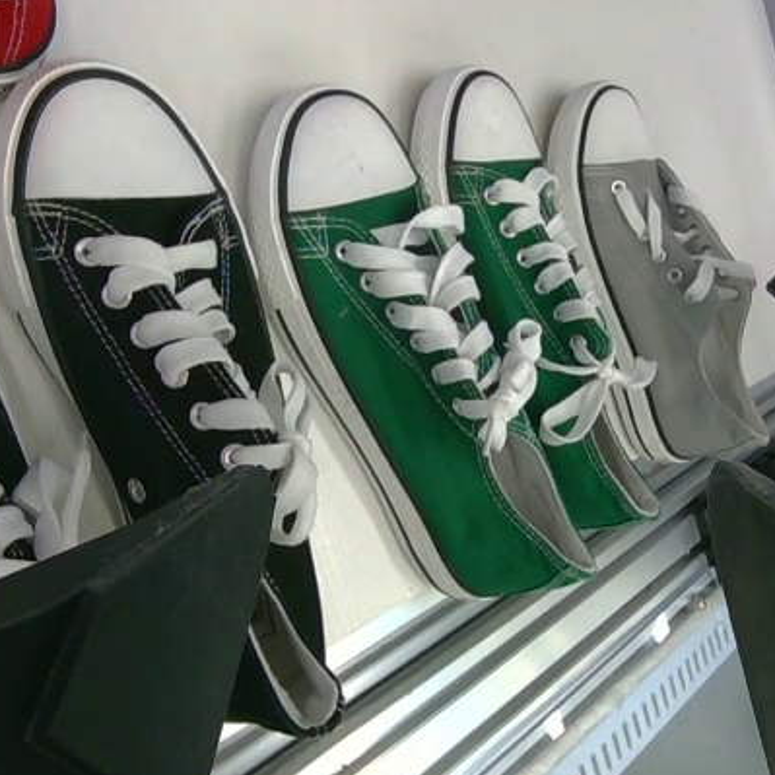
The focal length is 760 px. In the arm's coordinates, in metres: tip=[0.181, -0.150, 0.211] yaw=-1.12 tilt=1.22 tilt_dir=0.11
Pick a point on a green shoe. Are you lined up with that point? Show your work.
Green shoe: at (474, 142)
Spot straight below the gripper: (148, 515)
Gap right in the image: about 0.130 m
Gap up in the image: about 0.191 m
Image right, in the arm's axes = (cos(yaw), sin(yaw)) = (cos(-1.12), sin(-1.12)) = (0.436, -0.900)
Image up, in the arm's axes = (-sin(yaw), cos(yaw)) = (0.900, 0.436)
Move = gap right * image right + gap up * image up = 0.130 * (0.436, -0.900) + 0.191 * (0.900, 0.436) = (0.229, -0.034) m
Target = tip + move = (0.181, -0.150) + (0.229, -0.034) = (0.410, -0.184) m
Distance to move = sqrt(0.229^2 + (-0.034)^2) = 0.232 m
Lined up (within 0.02 m)? 0.232 >= 0.02, so no
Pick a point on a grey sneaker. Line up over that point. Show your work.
Grey sneaker: at (673, 288)
Spot straight below the gripper: (148, 515)
Gap right in the image: about 0.284 m
Gap up in the image: about 0.147 m
Image right, in the arm's axes = (cos(yaw), sin(yaw)) = (cos(-1.12), sin(-1.12)) = (0.436, -0.900)
Image up, in the arm's axes = (-sin(yaw), cos(yaw)) = (0.900, 0.436)
Move = gap right * image right + gap up * image up = 0.284 * (0.436, -0.900) + 0.147 * (0.900, 0.436) = (0.256, -0.192) m
Target = tip + move = (0.181, -0.150) + (0.256, -0.192) = (0.437, -0.342) m
Distance to move = sqrt(0.256^2 + (-0.192)^2) = 0.320 m
Lined up before the move (within 0.02 m)? 0.320 >= 0.02, so no
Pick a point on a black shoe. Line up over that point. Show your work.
Black shoe: at (129, 269)
Spot straight below the gripper: (148, 515)
Gap right in the image: about -0.032 m
Gap up in the image: about 0.078 m
Image right, in the arm's axes = (cos(yaw), sin(yaw)) = (cos(-1.12), sin(-1.12)) = (0.436, -0.900)
Image up, in the arm's axes = (-sin(yaw), cos(yaw)) = (0.900, 0.436)
Move = gap right * image right + gap up * image up = -0.032 * (0.436, -0.900) + 0.078 * (0.900, 0.436) = (0.056, 0.063) m
Target = tip + move = (0.181, -0.150) + (0.056, 0.063) = (0.237, -0.087) m
Distance to move = sqrt(0.056^2 + 0.063^2) = 0.084 m
Lined up before the move (within 0.02 m)? 0.084 >= 0.02, so no
